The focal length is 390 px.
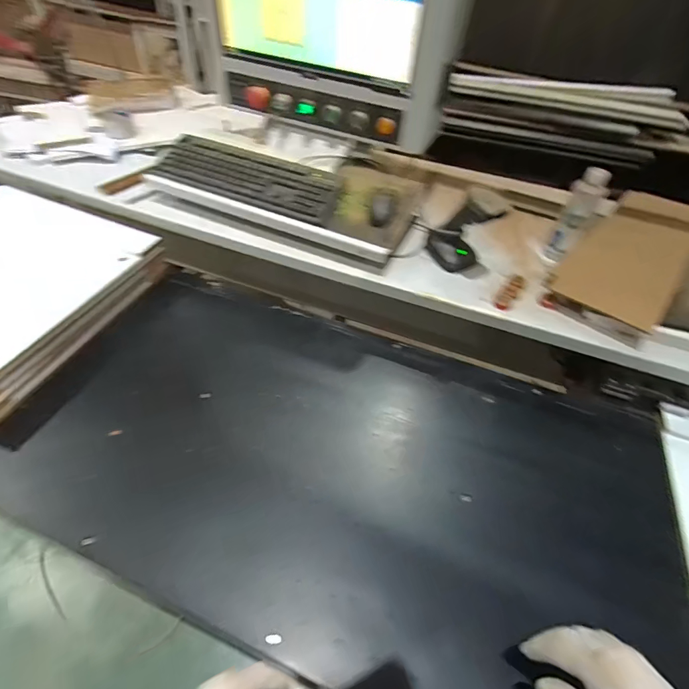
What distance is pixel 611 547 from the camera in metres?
0.607

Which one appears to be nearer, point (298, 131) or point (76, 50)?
point (298, 131)

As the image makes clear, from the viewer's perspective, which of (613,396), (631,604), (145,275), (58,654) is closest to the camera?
(631,604)

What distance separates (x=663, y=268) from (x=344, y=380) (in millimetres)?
756

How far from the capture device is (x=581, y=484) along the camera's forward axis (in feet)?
2.220

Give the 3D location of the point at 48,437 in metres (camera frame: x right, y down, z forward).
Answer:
(-0.513, 0.162, 0.676)

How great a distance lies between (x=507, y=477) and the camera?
0.661m

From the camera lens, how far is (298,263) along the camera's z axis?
2.818 ft

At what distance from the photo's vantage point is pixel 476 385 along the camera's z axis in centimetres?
80.0

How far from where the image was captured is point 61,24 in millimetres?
1705

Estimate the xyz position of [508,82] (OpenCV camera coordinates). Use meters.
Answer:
(0.891, -1.426, 2.120)

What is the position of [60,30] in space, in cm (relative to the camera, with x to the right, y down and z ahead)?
(-125.5, -139.0, 172.2)

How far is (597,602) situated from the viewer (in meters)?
0.549

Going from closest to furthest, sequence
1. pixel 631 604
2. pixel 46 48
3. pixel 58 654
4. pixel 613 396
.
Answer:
pixel 631 604 → pixel 613 396 → pixel 58 654 → pixel 46 48

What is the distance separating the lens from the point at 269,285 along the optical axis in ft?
4.354

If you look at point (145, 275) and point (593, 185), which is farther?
point (145, 275)

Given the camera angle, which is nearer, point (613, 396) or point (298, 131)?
point (613, 396)

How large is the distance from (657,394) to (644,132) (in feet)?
5.027

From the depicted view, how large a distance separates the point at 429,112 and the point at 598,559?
0.891 metres

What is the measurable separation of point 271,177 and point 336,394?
1.668 ft

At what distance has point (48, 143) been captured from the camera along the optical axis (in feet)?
3.525

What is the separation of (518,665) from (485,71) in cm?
262.2

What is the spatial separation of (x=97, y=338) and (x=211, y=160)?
0.481 metres
